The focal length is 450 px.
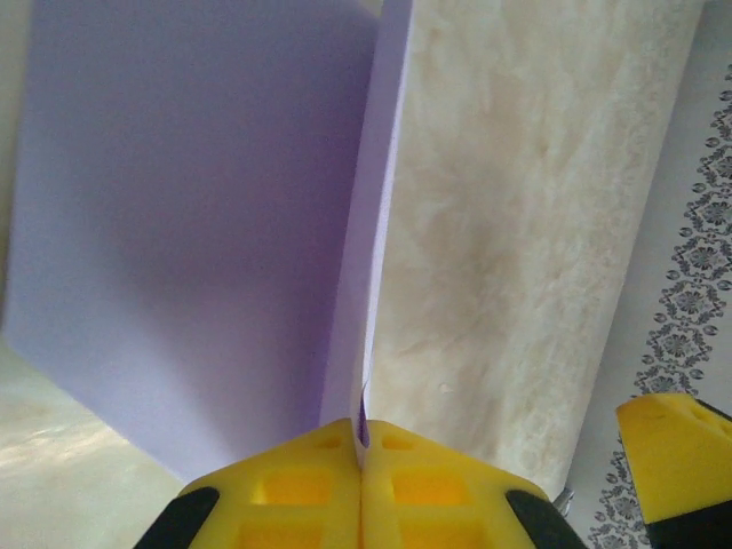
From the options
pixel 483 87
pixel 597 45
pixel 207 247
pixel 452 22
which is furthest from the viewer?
pixel 597 45

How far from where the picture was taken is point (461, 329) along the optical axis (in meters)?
0.241

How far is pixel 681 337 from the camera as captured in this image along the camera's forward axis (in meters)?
0.585

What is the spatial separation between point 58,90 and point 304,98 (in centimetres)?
6.2

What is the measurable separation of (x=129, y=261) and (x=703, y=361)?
68.9 cm

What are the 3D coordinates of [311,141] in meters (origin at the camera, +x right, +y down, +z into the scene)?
(-0.014, -0.041, 0.133)

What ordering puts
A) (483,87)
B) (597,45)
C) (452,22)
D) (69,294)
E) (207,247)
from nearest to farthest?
(69,294)
(207,247)
(452,22)
(483,87)
(597,45)

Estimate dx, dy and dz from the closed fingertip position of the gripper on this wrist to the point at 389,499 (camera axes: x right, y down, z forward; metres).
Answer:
(0.003, -0.004, -0.033)

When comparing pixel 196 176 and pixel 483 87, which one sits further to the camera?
pixel 483 87

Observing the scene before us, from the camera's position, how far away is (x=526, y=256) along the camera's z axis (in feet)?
0.948

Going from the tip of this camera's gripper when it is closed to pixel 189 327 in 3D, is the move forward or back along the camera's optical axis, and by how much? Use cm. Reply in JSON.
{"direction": "forward", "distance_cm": 2.3}

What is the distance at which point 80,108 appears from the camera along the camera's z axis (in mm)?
87

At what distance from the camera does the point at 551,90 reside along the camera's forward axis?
25.7 centimetres

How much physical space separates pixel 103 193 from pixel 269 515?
2.90 inches

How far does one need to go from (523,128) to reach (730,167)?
0.506 meters

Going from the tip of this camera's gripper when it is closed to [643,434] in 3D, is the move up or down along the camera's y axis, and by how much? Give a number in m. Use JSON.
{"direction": "down", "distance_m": 0.030}

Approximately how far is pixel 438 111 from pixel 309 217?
0.077 meters

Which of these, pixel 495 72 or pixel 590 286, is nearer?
pixel 495 72

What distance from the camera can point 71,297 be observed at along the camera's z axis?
3.71 inches

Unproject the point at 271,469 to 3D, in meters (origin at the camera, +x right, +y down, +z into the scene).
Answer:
(-0.014, 0.030, 0.070)

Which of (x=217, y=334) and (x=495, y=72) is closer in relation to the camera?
(x=217, y=334)

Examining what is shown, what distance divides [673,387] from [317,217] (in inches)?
25.15

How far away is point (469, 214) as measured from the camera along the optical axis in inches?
8.56

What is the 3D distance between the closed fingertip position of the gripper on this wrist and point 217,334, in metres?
0.054

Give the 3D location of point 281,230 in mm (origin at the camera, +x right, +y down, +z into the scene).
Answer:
(-23, -14, 133)

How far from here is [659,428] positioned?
0.592 ft

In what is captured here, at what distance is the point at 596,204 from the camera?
38.4cm
